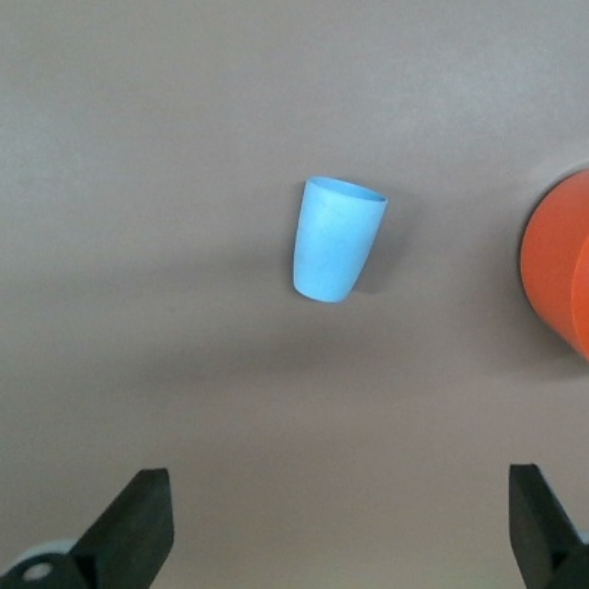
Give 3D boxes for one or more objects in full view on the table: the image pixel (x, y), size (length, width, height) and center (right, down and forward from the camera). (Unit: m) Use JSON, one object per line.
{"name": "light blue plastic cup", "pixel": [340, 220], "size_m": [0.111, 0.072, 0.068], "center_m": [0.038, -0.050, 0.544]}

